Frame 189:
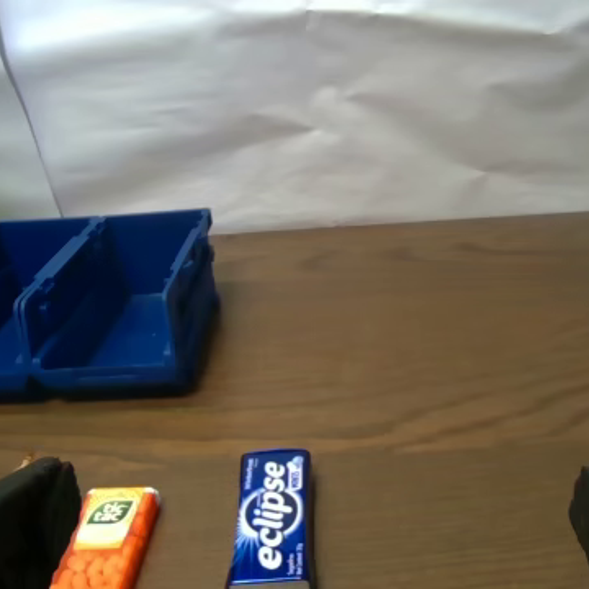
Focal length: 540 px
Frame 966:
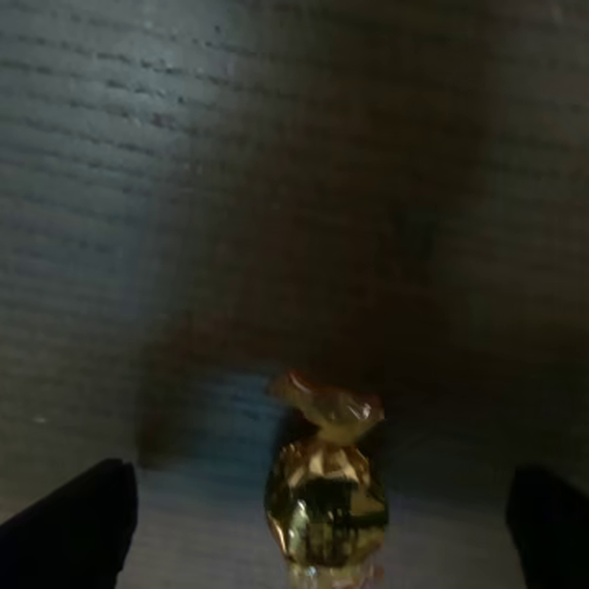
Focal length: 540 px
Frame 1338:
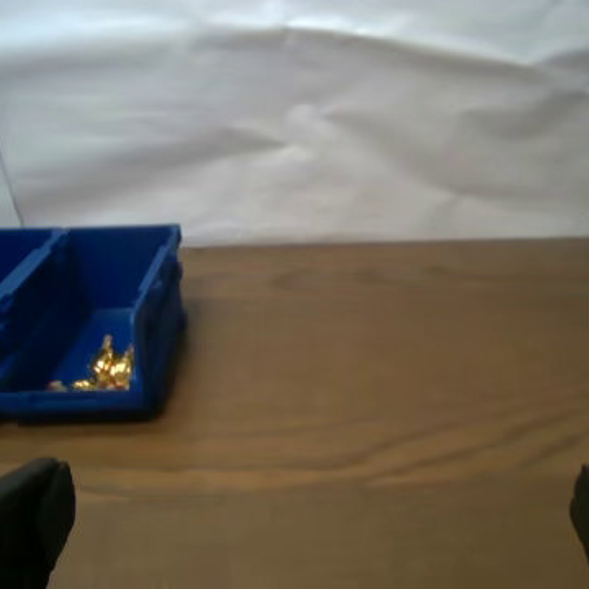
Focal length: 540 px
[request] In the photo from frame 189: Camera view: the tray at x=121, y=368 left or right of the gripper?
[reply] Left.
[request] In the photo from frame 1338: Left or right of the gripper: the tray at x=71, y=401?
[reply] Left.
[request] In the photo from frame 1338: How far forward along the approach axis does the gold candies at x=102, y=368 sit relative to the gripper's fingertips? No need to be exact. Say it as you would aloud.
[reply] Ten inches.
